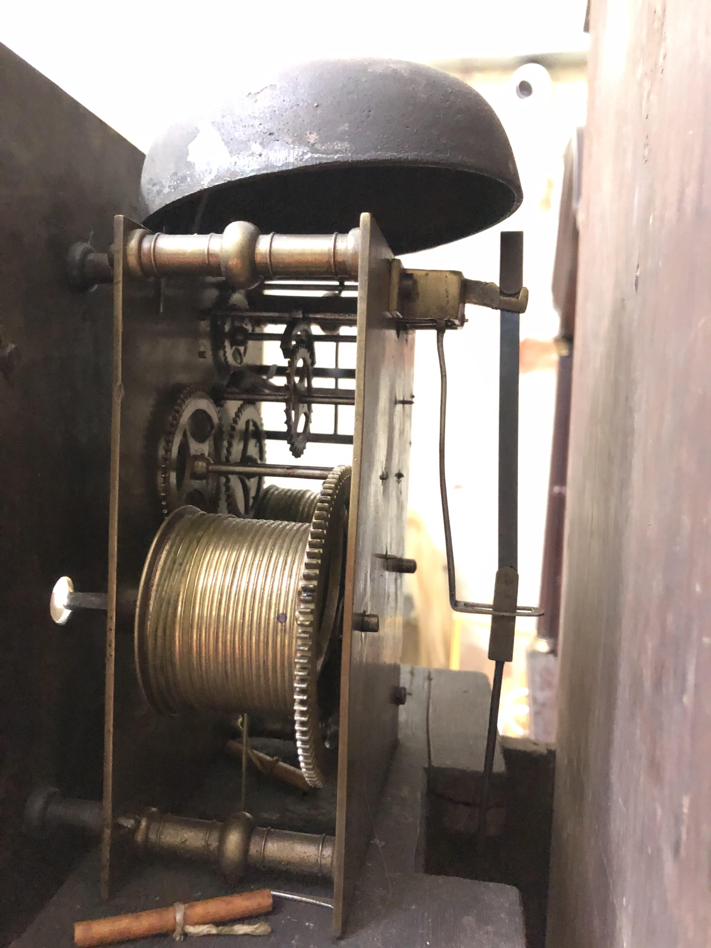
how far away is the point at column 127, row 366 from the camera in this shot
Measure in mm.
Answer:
Close to 207 mm.
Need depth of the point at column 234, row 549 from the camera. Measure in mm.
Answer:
Somewhere near 215 mm.
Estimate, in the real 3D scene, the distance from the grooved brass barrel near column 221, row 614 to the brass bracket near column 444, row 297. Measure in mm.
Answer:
roughly 96 mm
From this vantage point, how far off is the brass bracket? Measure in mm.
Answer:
Roughly 223 mm.
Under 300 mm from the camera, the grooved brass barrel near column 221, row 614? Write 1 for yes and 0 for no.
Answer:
1
